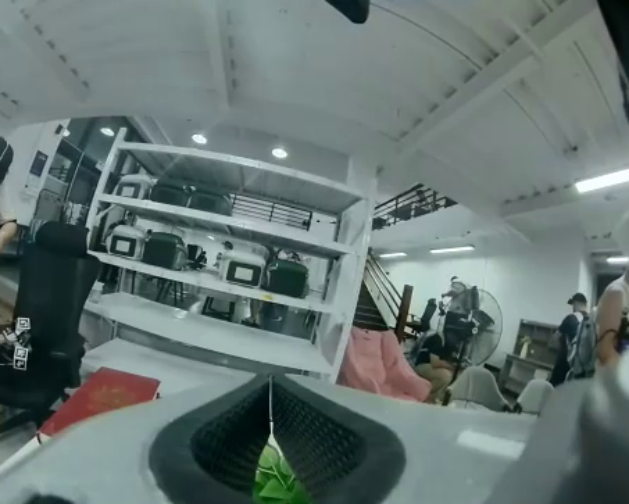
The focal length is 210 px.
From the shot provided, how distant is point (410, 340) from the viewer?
4.62m

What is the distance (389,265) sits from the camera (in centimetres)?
702.2

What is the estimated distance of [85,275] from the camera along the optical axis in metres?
0.69

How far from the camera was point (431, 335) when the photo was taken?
2538mm

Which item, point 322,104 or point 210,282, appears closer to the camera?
point 210,282

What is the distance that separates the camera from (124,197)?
1.05 meters

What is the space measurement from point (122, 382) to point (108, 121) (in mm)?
7028

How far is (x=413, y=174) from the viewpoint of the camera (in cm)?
248.4

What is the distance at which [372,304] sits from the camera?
5380 millimetres

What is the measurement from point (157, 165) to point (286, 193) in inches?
44.72

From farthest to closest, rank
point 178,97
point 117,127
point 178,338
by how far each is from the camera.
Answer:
point 117,127 → point 178,97 → point 178,338

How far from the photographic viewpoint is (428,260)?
560.2 cm

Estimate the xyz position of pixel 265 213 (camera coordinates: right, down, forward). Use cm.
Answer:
(-162.7, -135.7, 699.7)

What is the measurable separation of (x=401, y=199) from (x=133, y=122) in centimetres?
818.5

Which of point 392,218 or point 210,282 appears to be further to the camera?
point 392,218

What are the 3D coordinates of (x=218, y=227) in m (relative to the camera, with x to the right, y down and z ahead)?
(-0.730, -0.206, 1.500)

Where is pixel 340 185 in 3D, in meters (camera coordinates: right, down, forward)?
(0.198, -0.484, 1.526)

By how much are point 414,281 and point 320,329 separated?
4858mm

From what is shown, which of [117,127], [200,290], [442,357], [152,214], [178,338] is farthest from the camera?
[117,127]

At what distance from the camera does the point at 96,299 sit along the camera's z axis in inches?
38.32

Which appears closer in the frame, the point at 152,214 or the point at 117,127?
the point at 152,214

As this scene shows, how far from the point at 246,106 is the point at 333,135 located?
0.99 m

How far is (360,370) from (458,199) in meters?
2.61
